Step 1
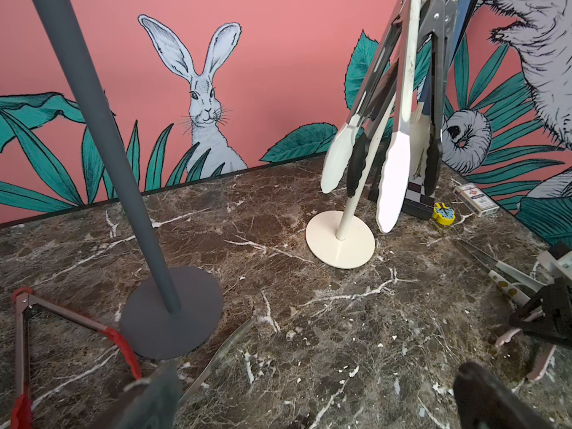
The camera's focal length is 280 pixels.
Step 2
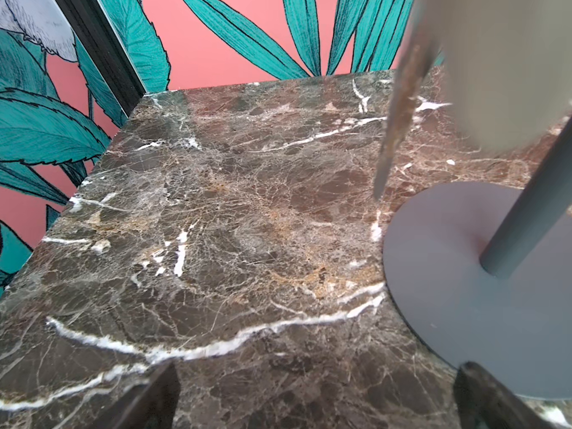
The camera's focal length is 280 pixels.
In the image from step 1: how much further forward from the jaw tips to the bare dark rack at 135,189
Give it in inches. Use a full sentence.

Along the gripper's pointing direction, the bare dark rack at 135,189 lies ahead of the fingertips by 7.7 in.

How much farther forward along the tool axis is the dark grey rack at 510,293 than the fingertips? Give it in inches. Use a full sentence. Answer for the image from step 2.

Measured along the approach axis, the fingertips are short of the dark grey rack at 510,293 by 2.6 in.

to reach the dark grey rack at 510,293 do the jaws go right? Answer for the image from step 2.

yes

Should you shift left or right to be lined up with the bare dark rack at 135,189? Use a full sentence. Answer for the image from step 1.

To bring the tool in line with the bare dark rack at 135,189, nudge it left.

